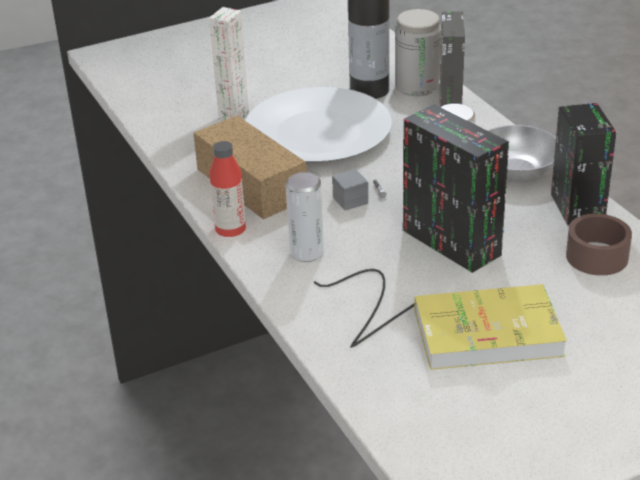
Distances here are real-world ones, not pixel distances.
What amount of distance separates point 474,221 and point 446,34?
45.9cm

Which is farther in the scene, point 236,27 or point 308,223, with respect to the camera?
point 236,27

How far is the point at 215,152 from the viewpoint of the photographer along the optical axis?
6.012 ft

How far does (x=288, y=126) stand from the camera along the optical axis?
7.138ft

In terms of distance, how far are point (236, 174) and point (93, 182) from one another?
2.901 feet

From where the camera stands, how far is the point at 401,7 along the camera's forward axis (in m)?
4.715

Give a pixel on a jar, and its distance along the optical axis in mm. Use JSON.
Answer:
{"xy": [417, 52], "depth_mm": 2199}

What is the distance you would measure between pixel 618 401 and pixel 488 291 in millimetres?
253

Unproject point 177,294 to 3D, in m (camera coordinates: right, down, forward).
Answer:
(-0.346, 0.132, 2.926)

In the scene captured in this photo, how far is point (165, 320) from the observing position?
2950mm

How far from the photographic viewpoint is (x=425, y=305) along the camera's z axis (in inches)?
67.11

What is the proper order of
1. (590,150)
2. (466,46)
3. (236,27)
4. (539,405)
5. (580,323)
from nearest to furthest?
(539,405) < (580,323) < (590,150) < (236,27) < (466,46)

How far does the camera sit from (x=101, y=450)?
280.6cm

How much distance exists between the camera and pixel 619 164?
3.732 meters

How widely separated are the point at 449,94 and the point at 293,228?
48.3 cm

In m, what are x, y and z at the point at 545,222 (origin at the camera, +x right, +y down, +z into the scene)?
(0.358, -0.028, 1.910)

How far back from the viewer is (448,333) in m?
1.653

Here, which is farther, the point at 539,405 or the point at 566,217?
the point at 566,217
